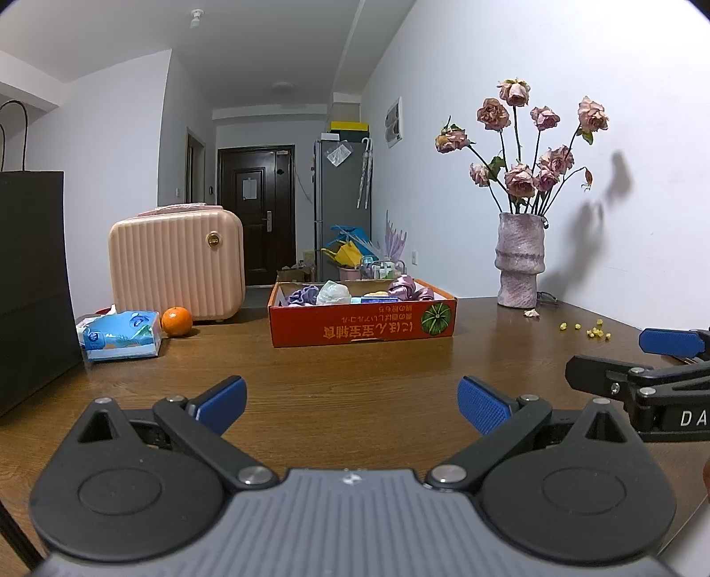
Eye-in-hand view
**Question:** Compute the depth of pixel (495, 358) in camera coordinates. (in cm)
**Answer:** I'd say 49 centimetres.

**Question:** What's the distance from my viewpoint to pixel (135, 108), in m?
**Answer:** That's 2.15 metres.

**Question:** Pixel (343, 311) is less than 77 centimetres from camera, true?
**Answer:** yes

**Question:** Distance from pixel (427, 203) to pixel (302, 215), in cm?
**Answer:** Looks like 326 centimetres.

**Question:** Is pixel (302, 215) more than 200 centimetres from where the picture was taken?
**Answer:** yes

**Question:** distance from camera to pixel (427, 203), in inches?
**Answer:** It's roughly 74 inches from the lens.

